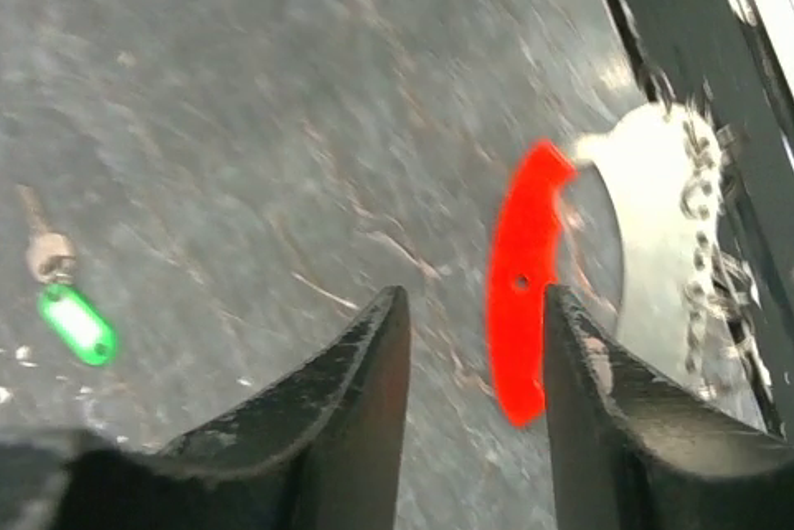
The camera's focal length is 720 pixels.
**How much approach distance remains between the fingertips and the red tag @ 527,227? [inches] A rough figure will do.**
For the fingertips to be even with the red tag @ 527,227, the arm must advance 4 in.

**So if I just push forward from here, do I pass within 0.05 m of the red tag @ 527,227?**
no

